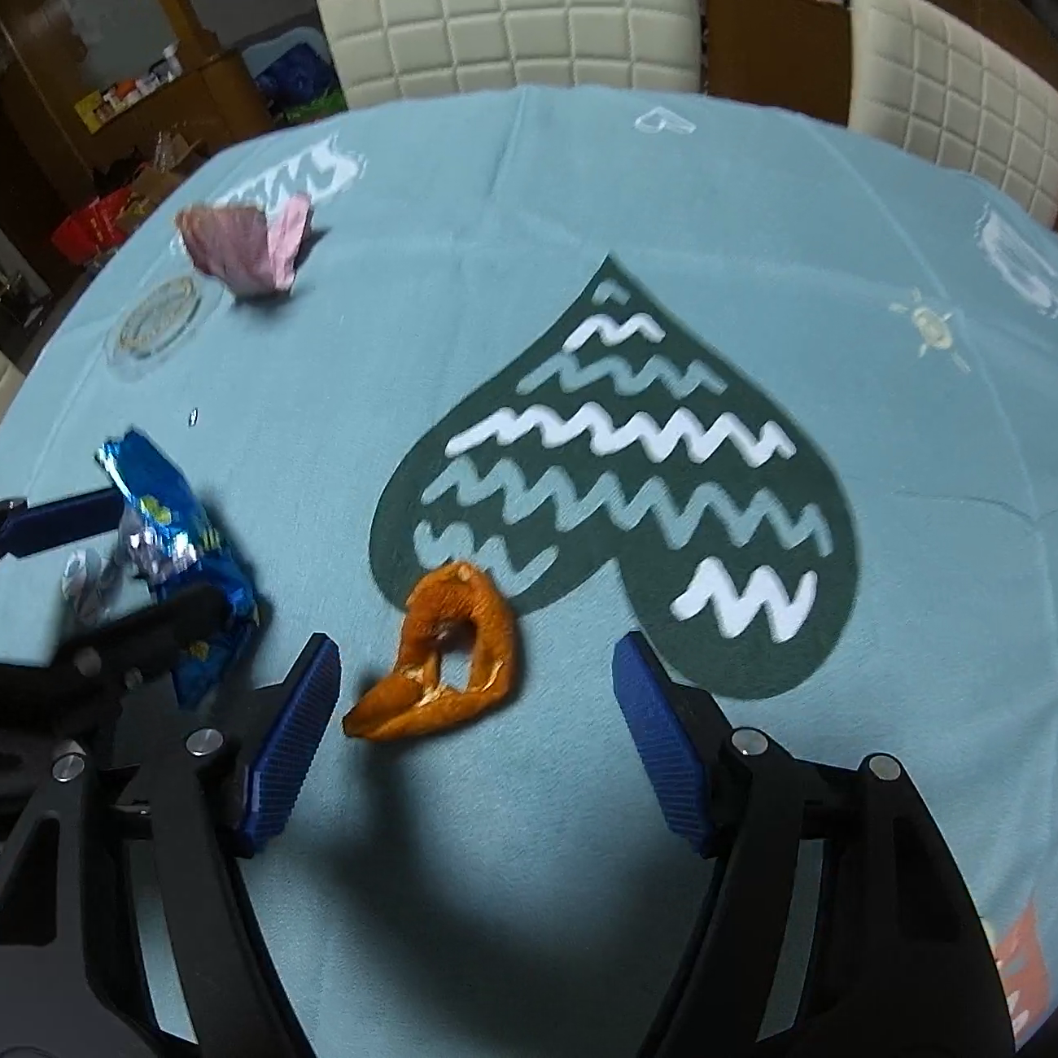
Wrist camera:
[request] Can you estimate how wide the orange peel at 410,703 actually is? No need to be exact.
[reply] Probably around 3 cm.
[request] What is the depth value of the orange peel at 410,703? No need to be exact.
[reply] Depth: 12 cm.
